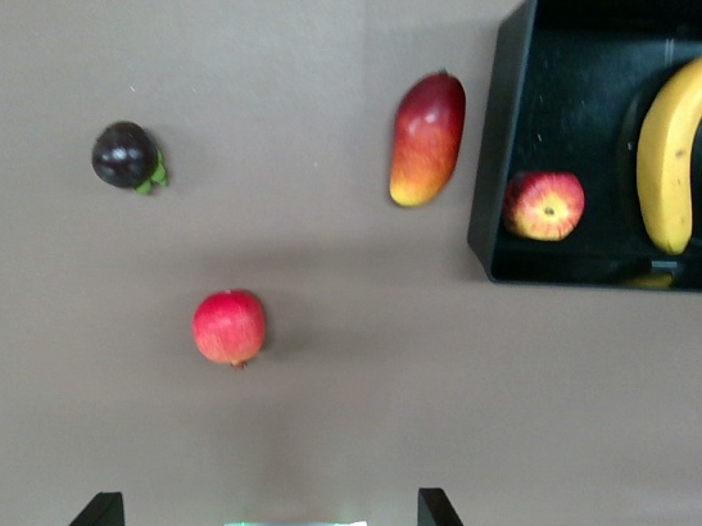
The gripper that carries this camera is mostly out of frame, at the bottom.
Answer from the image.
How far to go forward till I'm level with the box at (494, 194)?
28.3 cm
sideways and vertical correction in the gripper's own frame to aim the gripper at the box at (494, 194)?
17.5 cm to the right and 14.2 cm up
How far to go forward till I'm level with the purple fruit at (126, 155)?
30.6 cm
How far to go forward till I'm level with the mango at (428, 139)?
29.7 cm
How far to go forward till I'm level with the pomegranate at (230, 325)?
34.0 cm
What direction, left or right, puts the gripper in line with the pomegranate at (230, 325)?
left
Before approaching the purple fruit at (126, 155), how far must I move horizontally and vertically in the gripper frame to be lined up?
15.4 cm to the left and 18.0 cm up
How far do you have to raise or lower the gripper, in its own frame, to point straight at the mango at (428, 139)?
19.3 cm up
